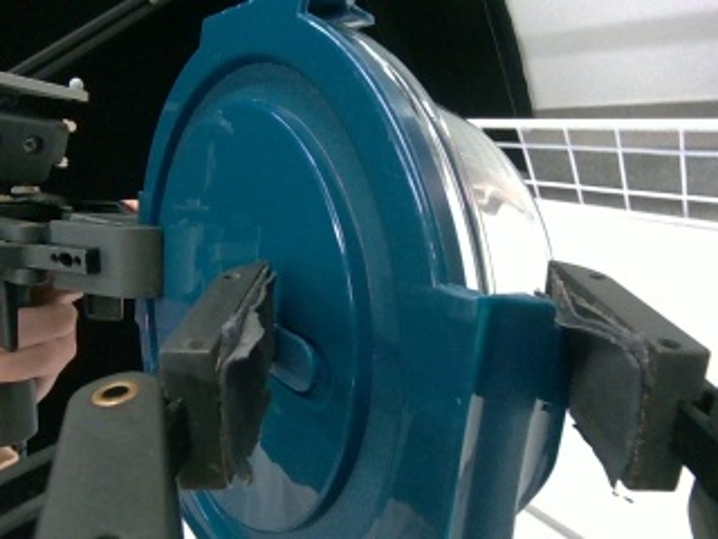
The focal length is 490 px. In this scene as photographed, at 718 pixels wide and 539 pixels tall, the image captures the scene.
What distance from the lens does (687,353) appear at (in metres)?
0.066

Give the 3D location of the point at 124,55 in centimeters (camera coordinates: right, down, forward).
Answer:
(-45.5, -41.6, 94.7)

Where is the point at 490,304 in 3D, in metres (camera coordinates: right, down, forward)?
(0.019, 0.005, 0.072)

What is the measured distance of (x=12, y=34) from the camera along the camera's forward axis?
0.836 m

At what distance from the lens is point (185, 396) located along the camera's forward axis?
0.070 meters

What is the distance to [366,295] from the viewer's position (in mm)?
90

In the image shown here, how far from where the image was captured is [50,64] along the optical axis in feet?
2.861

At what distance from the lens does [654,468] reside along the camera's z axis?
69mm

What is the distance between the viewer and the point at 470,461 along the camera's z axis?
7.6 cm

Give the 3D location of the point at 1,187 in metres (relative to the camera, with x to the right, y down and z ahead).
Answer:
(-0.160, -0.037, 0.219)

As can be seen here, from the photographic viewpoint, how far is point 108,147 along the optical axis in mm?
997

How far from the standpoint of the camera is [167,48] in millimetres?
989
